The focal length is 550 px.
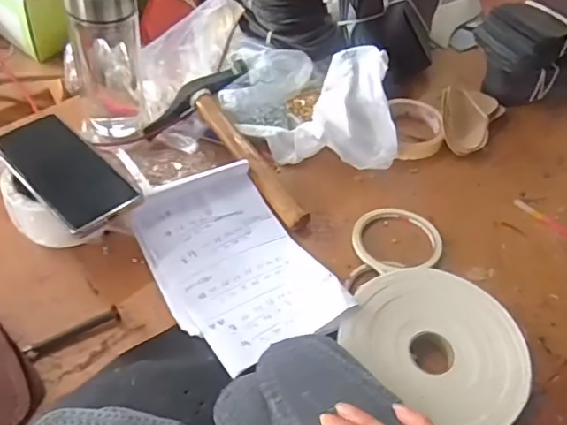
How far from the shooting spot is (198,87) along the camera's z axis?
677mm

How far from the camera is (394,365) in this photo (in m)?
0.46

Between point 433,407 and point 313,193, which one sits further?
point 313,193

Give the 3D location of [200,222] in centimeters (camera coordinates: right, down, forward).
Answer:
(-8.5, 1.1, 56.8)

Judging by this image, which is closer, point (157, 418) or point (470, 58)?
point (157, 418)

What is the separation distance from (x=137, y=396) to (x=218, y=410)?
6.9 cm

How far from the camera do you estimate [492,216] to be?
0.61 m

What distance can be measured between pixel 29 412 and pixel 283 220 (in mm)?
291

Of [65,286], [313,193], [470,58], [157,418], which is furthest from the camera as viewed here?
[470,58]

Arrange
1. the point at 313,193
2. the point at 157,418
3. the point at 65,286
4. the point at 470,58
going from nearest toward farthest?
the point at 157,418, the point at 65,286, the point at 313,193, the point at 470,58

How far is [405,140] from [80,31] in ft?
1.26

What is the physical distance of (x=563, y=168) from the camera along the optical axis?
0.67m

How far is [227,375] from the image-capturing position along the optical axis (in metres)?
0.45

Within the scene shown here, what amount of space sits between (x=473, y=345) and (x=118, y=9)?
45.8 cm

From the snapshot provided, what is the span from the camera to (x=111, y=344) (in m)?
0.49

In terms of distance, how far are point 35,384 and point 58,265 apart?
0.13m

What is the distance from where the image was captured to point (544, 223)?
601mm

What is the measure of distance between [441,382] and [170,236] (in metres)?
0.29

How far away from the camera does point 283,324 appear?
18.84 inches

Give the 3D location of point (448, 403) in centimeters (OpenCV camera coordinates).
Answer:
(13.6, 15.8, 44.4)

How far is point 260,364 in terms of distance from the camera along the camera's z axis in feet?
1.36

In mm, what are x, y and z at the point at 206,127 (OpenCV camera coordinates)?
(-91, -99, 660)

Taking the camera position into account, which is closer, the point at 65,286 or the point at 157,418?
the point at 157,418
